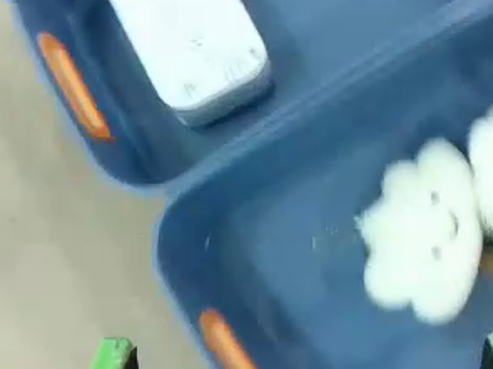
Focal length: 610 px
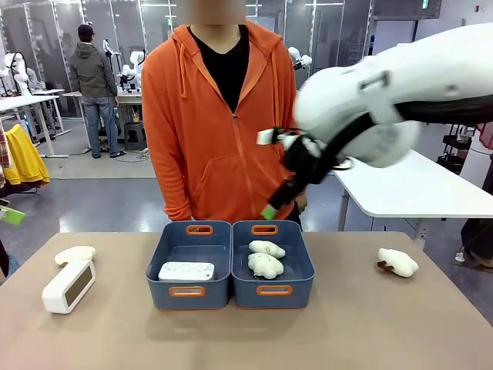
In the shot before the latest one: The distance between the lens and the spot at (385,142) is 0.39 m.
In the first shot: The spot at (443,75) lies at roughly 0.38 m from the camera.
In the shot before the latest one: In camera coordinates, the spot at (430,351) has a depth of 0.36 m.
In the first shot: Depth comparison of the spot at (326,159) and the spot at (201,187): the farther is the spot at (326,159).
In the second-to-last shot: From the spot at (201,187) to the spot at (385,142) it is 0.14 m.
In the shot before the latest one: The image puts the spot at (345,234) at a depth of 0.38 m.
